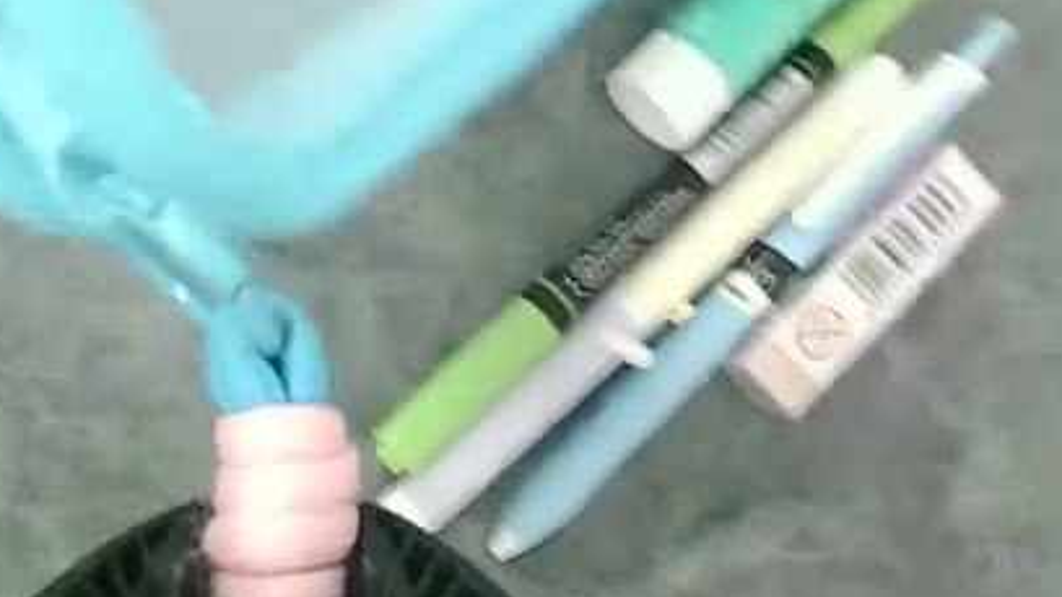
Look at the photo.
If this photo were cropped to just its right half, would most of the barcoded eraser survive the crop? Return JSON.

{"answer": "yes"}

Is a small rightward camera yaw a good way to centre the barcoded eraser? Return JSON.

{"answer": "yes"}

